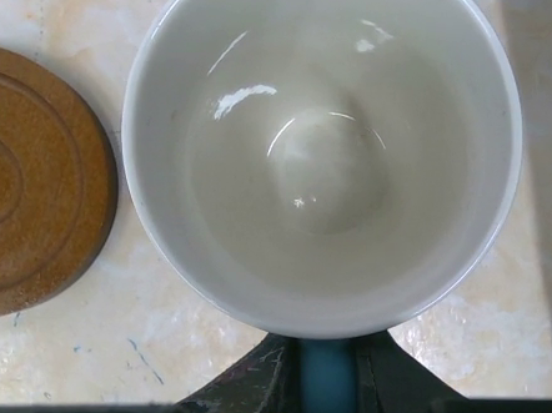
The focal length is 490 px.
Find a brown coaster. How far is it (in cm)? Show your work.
Pixel: (30, 164)
Opposite edges: (31, 61), (31, 305)
Apparent span = 305 - 61 = 244 px
Actual span ~ 9.7 cm
Distance = focal length * actual span / apparent span = 490 * 9.7 / 244 = 19.5 cm
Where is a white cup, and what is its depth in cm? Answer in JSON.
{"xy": [322, 130], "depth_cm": 16.7}
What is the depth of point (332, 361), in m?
0.108
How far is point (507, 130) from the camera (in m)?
0.106
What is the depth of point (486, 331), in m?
0.226
